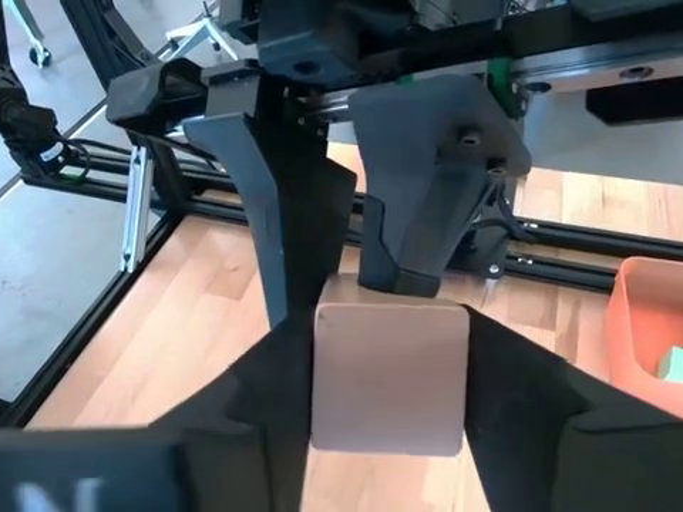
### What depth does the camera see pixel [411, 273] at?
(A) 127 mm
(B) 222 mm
A

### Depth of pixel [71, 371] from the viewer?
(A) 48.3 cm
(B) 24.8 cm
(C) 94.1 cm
A

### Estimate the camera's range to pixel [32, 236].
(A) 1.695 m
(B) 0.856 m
A

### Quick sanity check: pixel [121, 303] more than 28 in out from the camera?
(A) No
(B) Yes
A

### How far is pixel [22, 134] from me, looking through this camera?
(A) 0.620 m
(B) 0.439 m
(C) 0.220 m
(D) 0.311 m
A

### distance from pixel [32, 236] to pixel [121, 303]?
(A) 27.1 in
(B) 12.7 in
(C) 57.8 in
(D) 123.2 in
C

